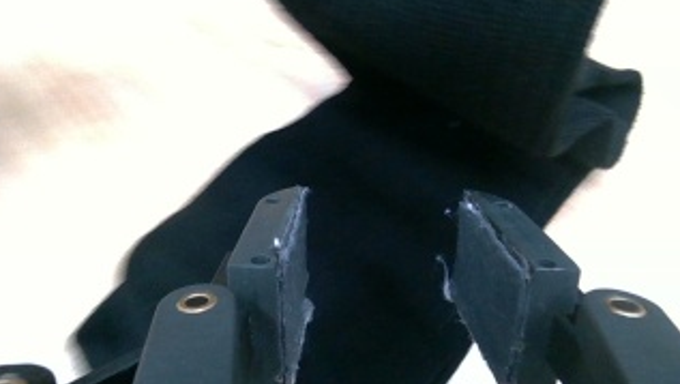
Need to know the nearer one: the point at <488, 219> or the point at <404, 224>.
the point at <488, 219>
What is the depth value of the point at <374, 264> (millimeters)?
126 millimeters
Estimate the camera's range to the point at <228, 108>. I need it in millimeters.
173 millimeters
